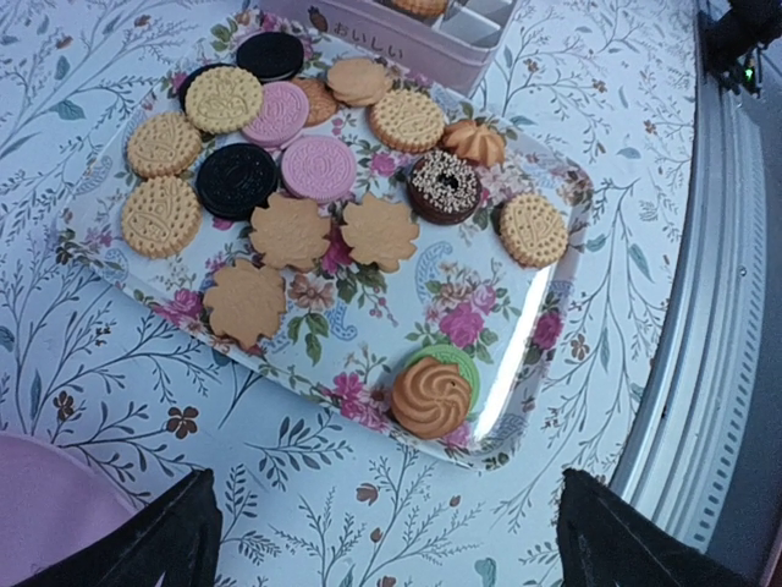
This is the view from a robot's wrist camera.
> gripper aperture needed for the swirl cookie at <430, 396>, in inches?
1.5 in
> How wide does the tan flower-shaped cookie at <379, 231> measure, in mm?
37 mm
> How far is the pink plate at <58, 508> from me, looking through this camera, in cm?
15.9 cm
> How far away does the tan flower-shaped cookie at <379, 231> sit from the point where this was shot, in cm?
22.0 cm
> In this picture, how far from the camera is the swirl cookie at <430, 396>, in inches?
7.7 in
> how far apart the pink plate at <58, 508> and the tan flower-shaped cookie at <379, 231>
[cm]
24.3 cm
